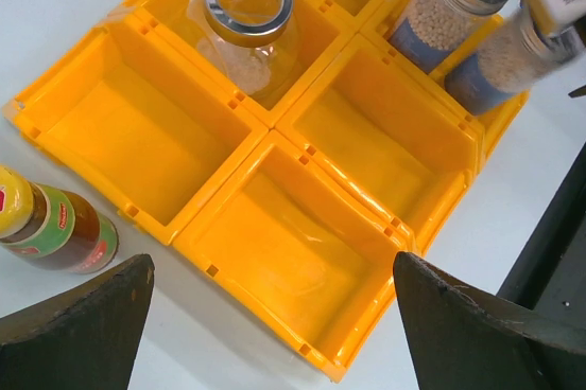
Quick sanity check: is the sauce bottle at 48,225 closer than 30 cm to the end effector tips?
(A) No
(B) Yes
B

